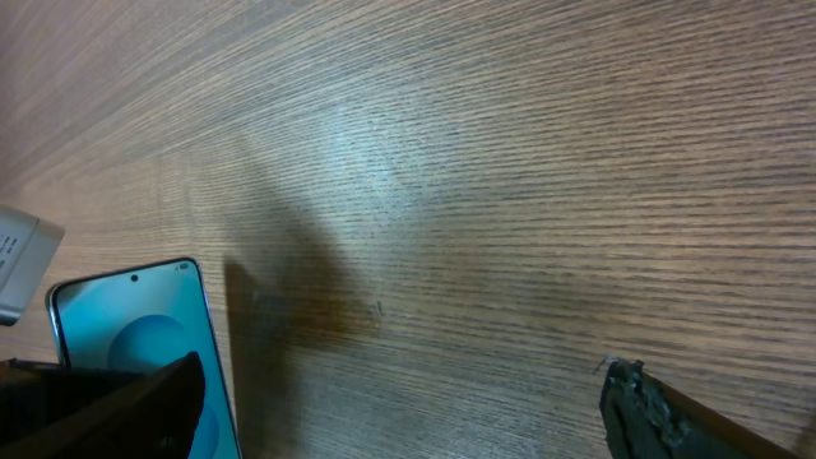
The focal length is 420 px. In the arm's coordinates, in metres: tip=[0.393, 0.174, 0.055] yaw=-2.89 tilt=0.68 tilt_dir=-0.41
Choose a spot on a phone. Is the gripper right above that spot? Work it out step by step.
Phone: at (131, 320)
Where the gripper would land: (502, 319)
Error right in the picture ≈ -0.131 m
Error up in the picture ≈ -0.005 m
Picture right, in the arm's axes = (cos(yaw), sin(yaw)) = (cos(-2.89), sin(-2.89)) = (-0.969, -0.249)
Picture up, in the arm's axes = (-sin(yaw), cos(yaw)) = (0.249, -0.969)
Move = error right × picture right + error up × picture up = -0.131 × (-0.969, -0.249) + (-0.005) × (0.249, -0.969) = (0.126, 0.037) m
New position = tip + move = (0.393, 0.174) + (0.126, 0.037) = (0.519, 0.211) m
Length of the move = √(0.126² + 0.037²) = 0.131 m
Lined up (within 0.02 m)? 0.131 ≥ 0.02, so no
